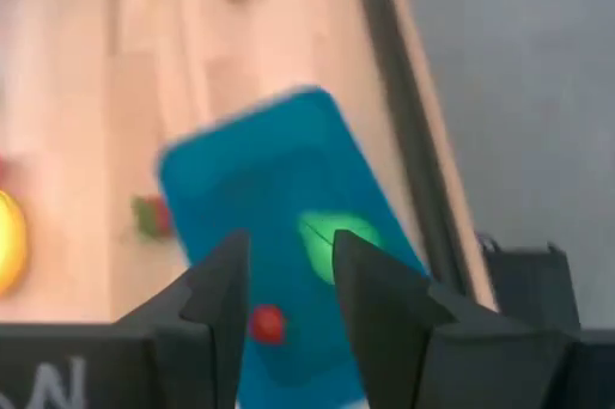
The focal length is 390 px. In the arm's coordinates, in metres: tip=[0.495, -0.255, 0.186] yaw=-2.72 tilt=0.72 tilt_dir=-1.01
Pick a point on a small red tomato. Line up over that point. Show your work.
Small red tomato: pixel (268, 319)
Where the gripper would land: (297, 304)
Gap right in the image: about -0.021 m
Gap up in the image: about -0.010 m
Image right, in the arm's axes = (cos(yaw), sin(yaw)) = (cos(-2.72), sin(-2.72)) = (-0.912, -0.409)
Image up, in the arm's axes = (-sin(yaw), cos(yaw)) = (0.409, -0.912)
Move = gap right * image right + gap up * image up = -0.021 * (-0.912, -0.409) + (-0.010) * (0.409, -0.912) = (0.015, 0.018) m
Goal = tip + move = (0.495, -0.255) + (0.015, 0.018) = (0.510, -0.237) m
Distance to move = sqrt(0.015^2 + 0.018^2) = 0.023 m
Lined up already (within 0.02 m)? 0.023 >= 0.02, so no
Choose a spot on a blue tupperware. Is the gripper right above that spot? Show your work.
Blue tupperware: pixel (273, 168)
Where the gripper would land: (297, 304)
Gap right in the image: about -0.017 m
Gap up in the image: about 0.105 m
Image right, in the arm's axes = (cos(yaw), sin(yaw)) = (cos(-2.72), sin(-2.72)) = (-0.912, -0.409)
Image up, in the arm's axes = (-sin(yaw), cos(yaw)) = (0.409, -0.912)
Move = gap right * image right + gap up * image up = -0.017 * (-0.912, -0.409) + 0.105 * (0.409, -0.912) = (0.058, -0.089) m
Goal = tip + move = (0.495, -0.255) + (0.058, -0.089) = (0.553, -0.344) m
Distance to move = sqrt(0.058^2 + (-0.089)^2) = 0.106 m
Lined up (within 0.02 m)? 0.106 >= 0.02, so no
